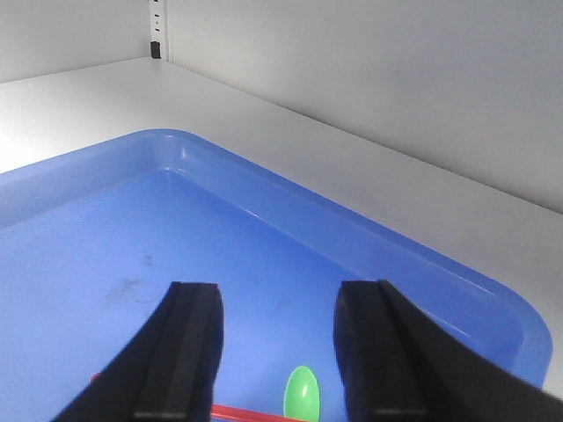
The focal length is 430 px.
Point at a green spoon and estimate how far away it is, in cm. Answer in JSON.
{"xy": [302, 397], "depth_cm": 20.5}
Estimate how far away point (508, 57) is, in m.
0.373
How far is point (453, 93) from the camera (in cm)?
41.3
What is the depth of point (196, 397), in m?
0.076
